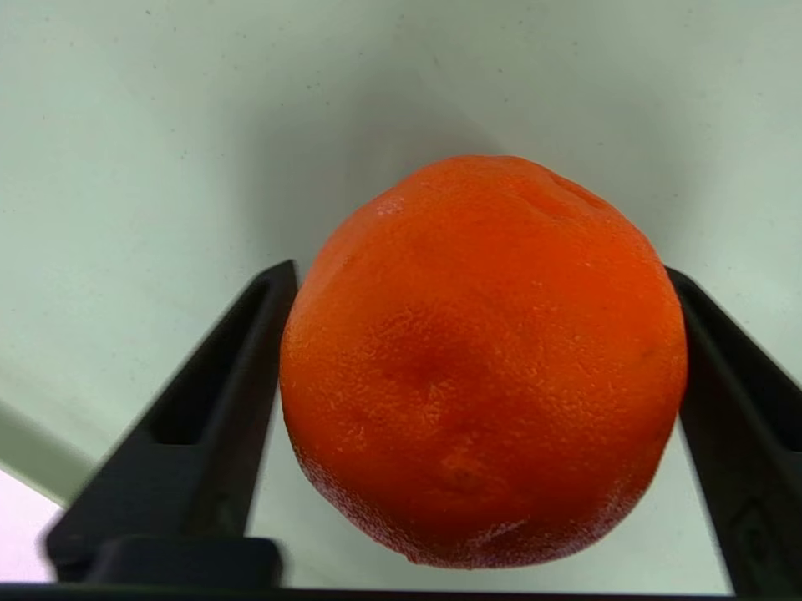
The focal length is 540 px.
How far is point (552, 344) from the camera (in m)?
0.068
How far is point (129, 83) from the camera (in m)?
0.132
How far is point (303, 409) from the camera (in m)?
0.076
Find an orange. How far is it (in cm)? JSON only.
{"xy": [483, 358], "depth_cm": 6.7}
